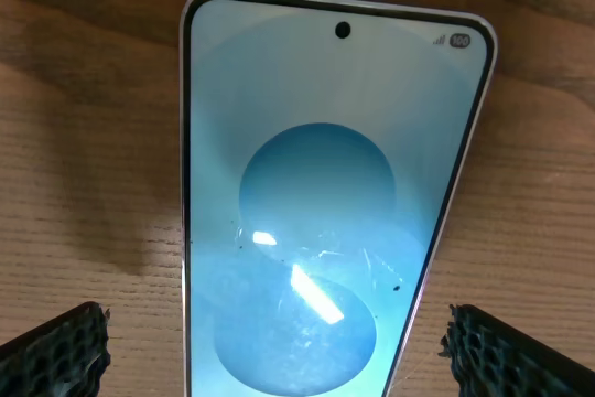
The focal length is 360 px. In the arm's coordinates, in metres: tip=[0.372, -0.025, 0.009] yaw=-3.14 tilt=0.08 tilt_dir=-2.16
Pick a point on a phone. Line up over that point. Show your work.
Phone: at (333, 87)
Where the gripper would land: (271, 297)
Offset right in the picture ~ 0.014 m
Offset up in the picture ~ 0.060 m
Picture right, in the arm's axes = (cos(yaw), sin(yaw)) = (cos(-3.14), sin(-3.14)) = (-1.000, -0.002)
Picture up, in the arm's axes = (-sin(yaw), cos(yaw)) = (0.002, -1.000)
Move = offset right * picture right + offset up * picture up = 0.014 * (-1.000, -0.002) + 0.060 * (0.002, -1.000) = (-0.014, -0.060) m
Goal = tip + move = (0.372, -0.025) + (-0.014, -0.060) = (0.358, -0.085) m
Distance to move = sqrt((-0.014)**2 + (-0.060)**2) = 0.062 m
Lined up already (within 0.02 m)? 0.062 >= 0.02, so no
